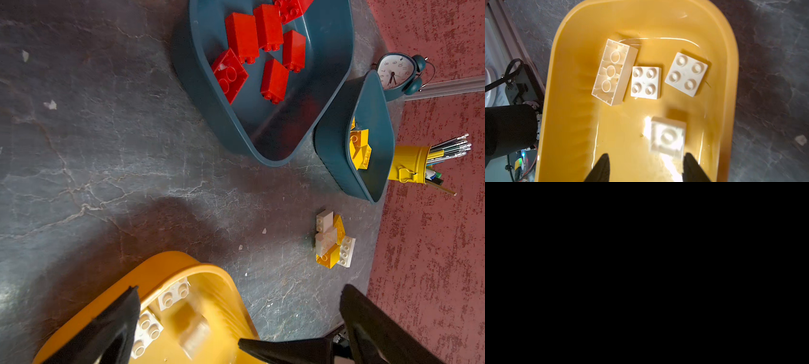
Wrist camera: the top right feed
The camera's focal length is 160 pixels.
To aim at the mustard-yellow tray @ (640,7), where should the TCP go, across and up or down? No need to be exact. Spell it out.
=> zero centimetres to the left / seven centimetres up
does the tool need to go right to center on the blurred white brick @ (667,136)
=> yes
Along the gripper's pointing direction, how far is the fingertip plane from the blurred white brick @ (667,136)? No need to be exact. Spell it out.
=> five centimetres
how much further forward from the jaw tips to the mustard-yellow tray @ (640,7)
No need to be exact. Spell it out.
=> eight centimetres
